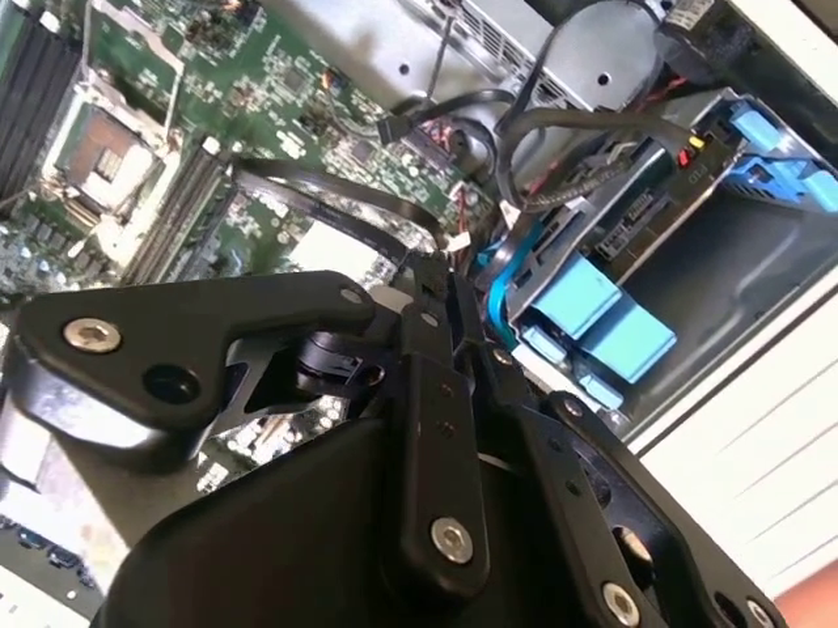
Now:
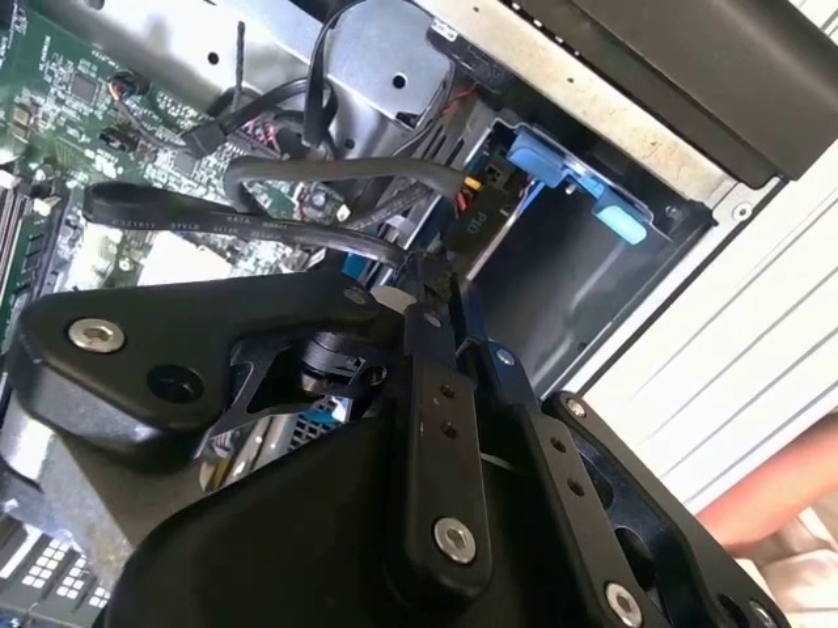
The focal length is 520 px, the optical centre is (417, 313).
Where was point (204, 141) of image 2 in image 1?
[393, 130]
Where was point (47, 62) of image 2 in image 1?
[271, 55]
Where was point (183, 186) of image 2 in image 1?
[354, 173]
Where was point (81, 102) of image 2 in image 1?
[288, 91]
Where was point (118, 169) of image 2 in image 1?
[302, 151]
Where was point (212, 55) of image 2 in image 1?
[404, 67]
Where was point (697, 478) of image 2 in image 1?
[793, 547]
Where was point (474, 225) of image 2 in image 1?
[695, 176]
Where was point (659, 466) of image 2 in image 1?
[753, 526]
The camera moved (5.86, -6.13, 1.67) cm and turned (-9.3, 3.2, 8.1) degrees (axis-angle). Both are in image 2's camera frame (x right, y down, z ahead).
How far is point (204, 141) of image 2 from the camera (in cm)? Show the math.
Match in image 1: (393, 130)
Lens distortion: small
With the camera's turn undone = (393, 130) rotated by (9.3, -3.2, -8.1) degrees = (327, 35)
Disparity in x = 327 - 204 = 123 px
Pixels from centre = 327 - 417 = -90 px
Depth = (focal length * move right - pixels from centre * move ahead) / disparity = (520 * 5.86 - (-90) * 1.67) / 123 = (3047.2 - (-150.3)) / 123 = 3197.5 / 123 = 26.0 cm
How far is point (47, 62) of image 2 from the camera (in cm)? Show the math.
Match in image 1: (271, 55)
Lens distortion: small
With the camera's turn undone = (271, 55) rotated by (9.3, -3.2, -8.1) degrees = (177, -38)
Disparity in x = 177 - 47 = 130 px
Pixels from centre = 177 - 417 = -240 px
Depth = (focal length * move right - pixels from centre * move ahead) / disparity = (520 * 5.86 - (-240) * 1.67) / 130 = (3047.2 - (-400.8)) / 130 = 3448 / 130 = 26.5 cm
